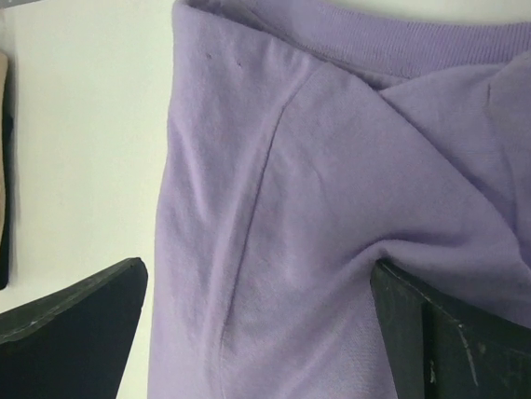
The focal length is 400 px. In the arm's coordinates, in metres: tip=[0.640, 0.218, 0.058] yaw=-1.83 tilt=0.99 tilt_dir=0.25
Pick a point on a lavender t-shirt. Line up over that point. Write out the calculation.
Lavender t-shirt: pixel (456, 149)
Where the gripper would land: (293, 262)
Gap right in the image: about 0.061 m
Gap up in the image: about 0.042 m
Image right, in the arm's axes = (cos(yaw), sin(yaw)) = (cos(-1.83), sin(-1.83)) = (-0.256, -0.967)
Image up, in the arm's axes = (-sin(yaw), cos(yaw)) = (0.967, -0.256)
Move = gap right * image right + gap up * image up = 0.061 * (-0.256, -0.967) + 0.042 * (0.967, -0.256) = (0.025, -0.070) m
Target = tip + move = (0.640, 0.218) + (0.025, -0.070) = (0.665, 0.148) m
Distance to move = sqrt(0.025^2 + (-0.070)^2) = 0.074 m
Lined up already (within 0.02 m)? 0.074 >= 0.02, so no
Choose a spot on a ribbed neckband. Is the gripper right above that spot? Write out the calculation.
Ribbed neckband: pixel (397, 47)
Where the gripper would land: (293, 262)
Gap right in the image: about 0.040 m
Gap up in the image: about 0.080 m
Image right, in the arm's axes = (cos(yaw), sin(yaw)) = (cos(-1.83), sin(-1.83)) = (-0.256, -0.967)
Image up, in the arm's axes = (-sin(yaw), cos(yaw)) = (0.967, -0.256)
Move = gap right * image right + gap up * image up = 0.040 * (-0.256, -0.967) + 0.080 * (0.967, -0.256) = (0.067, -0.059) m
Target = tip + move = (0.640, 0.218) + (0.067, -0.059) = (0.707, 0.159) m
Distance to move = sqrt(0.067^2 + (-0.059)^2) = 0.089 m
Lined up (within 0.02 m)? 0.089 >= 0.02, so no
